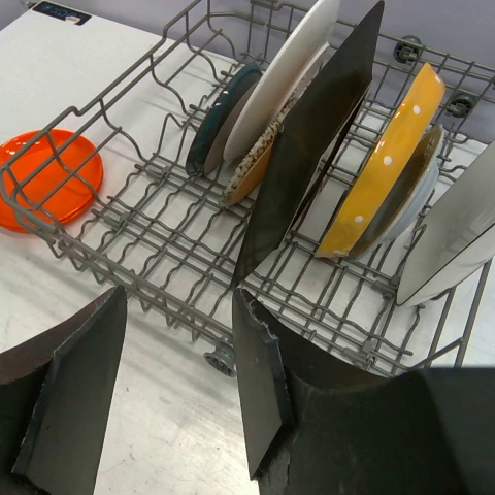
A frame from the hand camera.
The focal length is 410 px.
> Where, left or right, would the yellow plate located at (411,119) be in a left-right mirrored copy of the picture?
left
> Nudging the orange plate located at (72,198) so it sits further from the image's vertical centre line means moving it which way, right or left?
left
